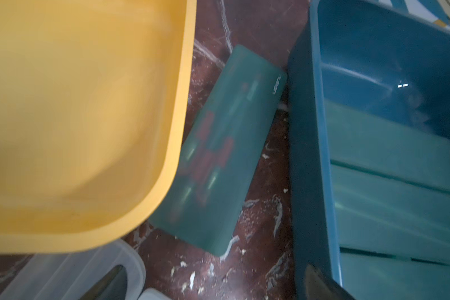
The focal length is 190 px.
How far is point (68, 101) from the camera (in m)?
0.17
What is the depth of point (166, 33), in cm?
21.0
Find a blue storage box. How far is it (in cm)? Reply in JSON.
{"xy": [370, 57], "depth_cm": 26.3}
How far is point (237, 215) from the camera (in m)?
0.16
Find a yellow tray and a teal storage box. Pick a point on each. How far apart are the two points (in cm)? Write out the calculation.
Yellow tray: pixel (67, 71), depth ≈ 18.1 cm
Teal storage box: pixel (395, 218), depth ≈ 19.1 cm
Gap across the image ≈ 34.9 cm
Depth gap = 19.1 - 18.1 = 1.0 cm
Total distance = √(gap across the image² + depth gap²) = √(34.9² + 1.0²) = 34.9 cm
